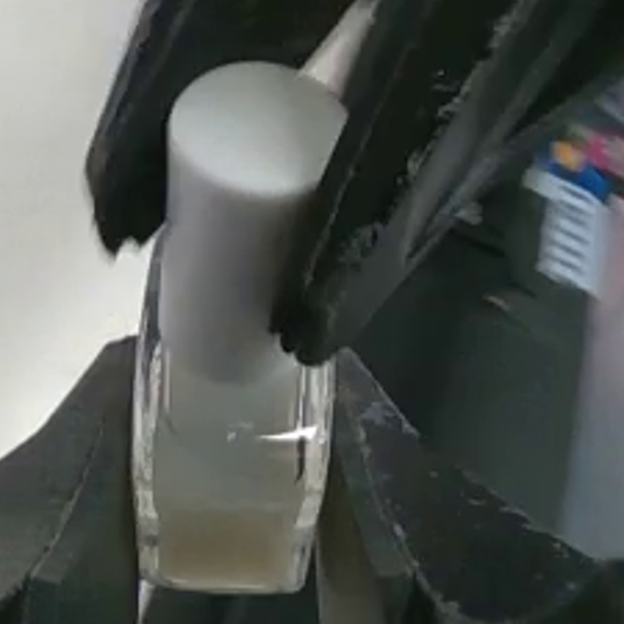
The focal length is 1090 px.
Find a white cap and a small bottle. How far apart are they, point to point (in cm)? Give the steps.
White cap: at (253, 128), depth: about 9.6 cm
Small bottle: at (228, 411), depth: about 11.6 cm
Gap across the image: about 2.8 cm
Depth gap = 11.6 - 9.6 = 2.0 cm
Straight-line distance = sqrt(gap across the image^2 + depth gap^2) = sqrt(2.8^2 + 2.0^2) = 3.4 cm
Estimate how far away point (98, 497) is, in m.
0.094
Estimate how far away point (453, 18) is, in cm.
8.6
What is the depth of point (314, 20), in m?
0.106
